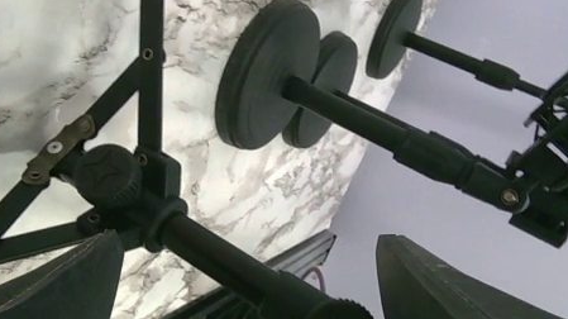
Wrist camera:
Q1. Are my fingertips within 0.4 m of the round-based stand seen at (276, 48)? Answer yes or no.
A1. Yes

